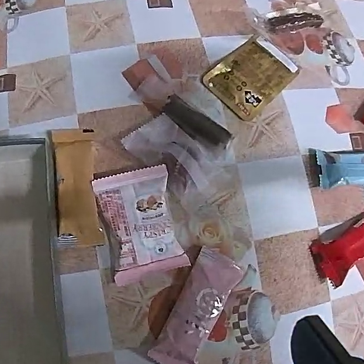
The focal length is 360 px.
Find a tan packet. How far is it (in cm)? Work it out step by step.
Pixel: (76, 192)
Edge pixels: (70, 129), (83, 246)
Size in the image = √((83 - 70)² + (246 - 129)²) = 118 px
True size ≈ 9.8 cm
Distance from the camera = focal length × true size / size in the image = 360 × 9.8 / 118 = 29.9 cm
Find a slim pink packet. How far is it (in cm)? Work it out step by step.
Pixel: (200, 309)
Edge pixels: (176, 302), (217, 322)
Size in the image = √((217 - 176)² + (322 - 302)²) = 46 px
True size ≈ 3.5 cm
Distance from the camera = focal length × true size / size in the image = 360 × 3.5 / 46 = 27.4 cm
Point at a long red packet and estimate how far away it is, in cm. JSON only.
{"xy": [358, 245], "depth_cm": 27.4}
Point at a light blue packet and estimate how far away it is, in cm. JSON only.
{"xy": [354, 167], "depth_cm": 28.7}
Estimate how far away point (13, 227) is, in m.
0.28
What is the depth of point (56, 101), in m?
0.31
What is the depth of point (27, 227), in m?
0.28
